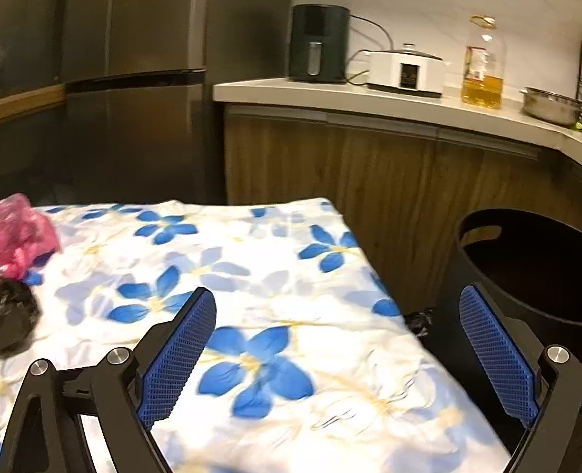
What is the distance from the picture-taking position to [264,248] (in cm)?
42.4

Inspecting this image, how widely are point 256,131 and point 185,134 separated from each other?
8.32 inches

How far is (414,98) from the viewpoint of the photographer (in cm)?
79.7

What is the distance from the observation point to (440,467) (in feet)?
0.537

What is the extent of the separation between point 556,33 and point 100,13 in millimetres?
1781

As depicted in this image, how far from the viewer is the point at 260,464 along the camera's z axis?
0.170 meters

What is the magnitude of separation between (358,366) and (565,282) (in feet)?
1.038

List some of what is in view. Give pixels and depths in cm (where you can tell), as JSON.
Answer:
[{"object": "crumpled pink bag", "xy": [21, 234]}, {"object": "blue-flower cloth", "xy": [258, 373], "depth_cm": 23.9}]

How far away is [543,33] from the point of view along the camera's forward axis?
816mm

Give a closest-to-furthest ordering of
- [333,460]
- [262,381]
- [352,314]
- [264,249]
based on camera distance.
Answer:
1. [333,460]
2. [262,381]
3. [352,314]
4. [264,249]

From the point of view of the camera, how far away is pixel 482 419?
0.204 m

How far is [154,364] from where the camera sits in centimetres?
7.7

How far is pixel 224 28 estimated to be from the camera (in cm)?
80.7

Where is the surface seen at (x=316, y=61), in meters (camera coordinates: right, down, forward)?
(0.073, -0.600, 0.990)

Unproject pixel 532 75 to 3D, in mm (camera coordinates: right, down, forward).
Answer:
(994, -662, 927)

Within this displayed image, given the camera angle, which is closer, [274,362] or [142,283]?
[274,362]

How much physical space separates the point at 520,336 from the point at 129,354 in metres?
0.109

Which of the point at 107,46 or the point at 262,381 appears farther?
the point at 107,46
